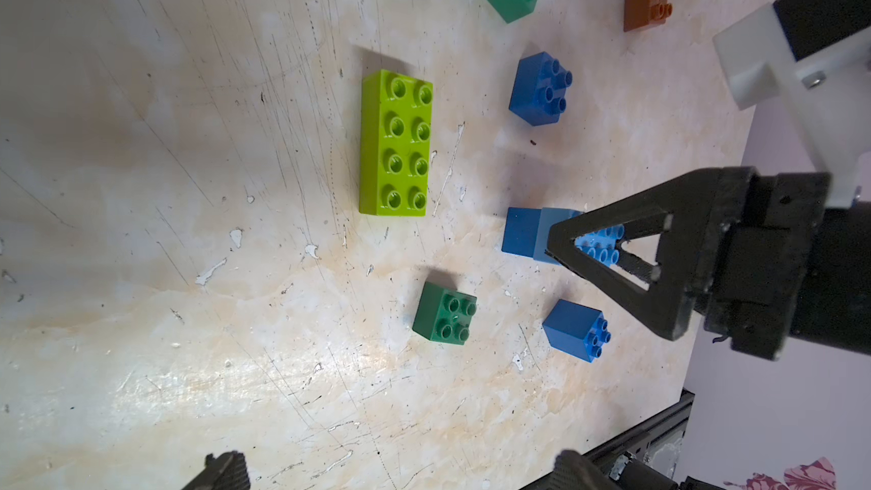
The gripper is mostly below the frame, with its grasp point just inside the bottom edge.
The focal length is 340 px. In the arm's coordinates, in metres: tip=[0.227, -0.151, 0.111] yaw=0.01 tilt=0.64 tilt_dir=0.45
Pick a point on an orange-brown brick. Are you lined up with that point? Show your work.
Orange-brown brick: pixel (647, 7)
Where the gripper would land, going straight down: (287, 347)
Error right in the image ≈ 0.300 m
Error up in the image ≈ 0.213 m
Image right, in the arm's axes = (cos(yaw), sin(yaw)) = (cos(0.01), sin(0.01)) = (1.000, 0.010)
Image up, in the arm's axes = (-sin(yaw), cos(yaw)) = (-0.010, 1.000)
Move = error right × image right + error up × image up = 0.300 × (1.000, 0.010) + 0.213 × (-0.010, 1.000) = (0.298, 0.216) m
New position = tip + move = (0.227, -0.151) + (0.298, 0.216) = (0.525, 0.065) m
Length of the move = √(0.298² + 0.216²) = 0.368 m
Lined up (within 0.02 m)? 0.368 ≥ 0.02, so no
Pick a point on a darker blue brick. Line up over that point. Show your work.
Darker blue brick: pixel (519, 235)
Where the gripper would land, going straight down: (287, 347)
Error right in the image ≈ 0.163 m
Error up in the image ≈ 0.046 m
Image right, in the arm's axes = (cos(yaw), sin(yaw)) = (cos(0.01), sin(0.01)) = (1.000, 0.010)
Image up, in the arm's axes = (-sin(yaw), cos(yaw)) = (-0.010, 1.000)
Move = error right × image right + error up × image up = 0.163 × (1.000, 0.010) + 0.046 × (-0.010, 1.000) = (0.163, 0.048) m
New position = tip + move = (0.227, -0.151) + (0.163, 0.048) = (0.390, -0.103) m
Length of the move = √(0.163² + 0.048²) = 0.170 m
Lined up to begin with (within 0.02 m)? 0.170 ≥ 0.02, so no
